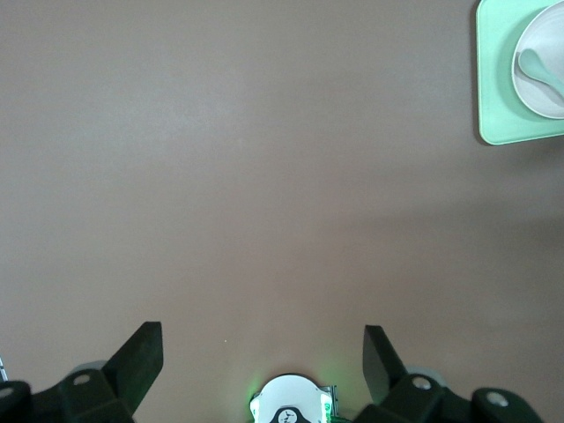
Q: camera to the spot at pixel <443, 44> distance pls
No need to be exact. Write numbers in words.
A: sixty-one centimetres
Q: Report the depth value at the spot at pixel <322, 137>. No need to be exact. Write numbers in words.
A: sixty-six centimetres
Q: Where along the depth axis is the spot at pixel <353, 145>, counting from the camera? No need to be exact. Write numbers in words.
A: sixty-six centimetres
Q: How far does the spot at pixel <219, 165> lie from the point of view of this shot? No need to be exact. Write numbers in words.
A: sixty-seven centimetres
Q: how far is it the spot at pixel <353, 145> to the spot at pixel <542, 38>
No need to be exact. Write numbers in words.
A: thirty-seven centimetres
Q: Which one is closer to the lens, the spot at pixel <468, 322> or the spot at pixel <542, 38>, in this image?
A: the spot at pixel <542, 38>
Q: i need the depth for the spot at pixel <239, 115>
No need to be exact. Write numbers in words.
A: sixty-five centimetres
